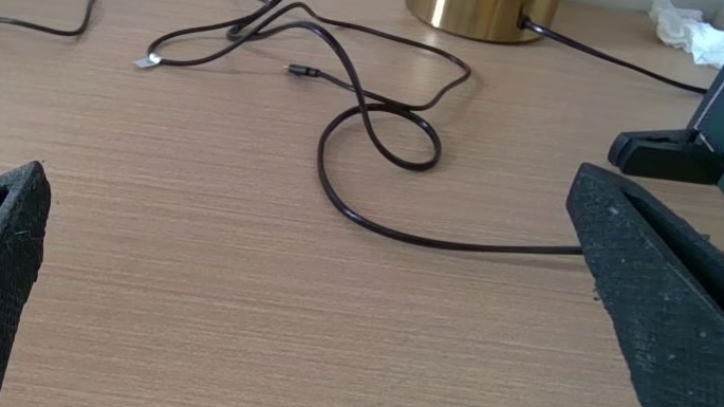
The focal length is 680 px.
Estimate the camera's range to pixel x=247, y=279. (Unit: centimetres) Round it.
30 cm
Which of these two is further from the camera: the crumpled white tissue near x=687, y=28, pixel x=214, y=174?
The crumpled white tissue near x=687, y=28
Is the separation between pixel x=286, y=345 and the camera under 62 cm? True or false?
True
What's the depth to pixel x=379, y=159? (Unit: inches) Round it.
16 in
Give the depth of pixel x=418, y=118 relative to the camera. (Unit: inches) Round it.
17 in
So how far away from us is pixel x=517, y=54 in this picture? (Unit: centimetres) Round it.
53 cm
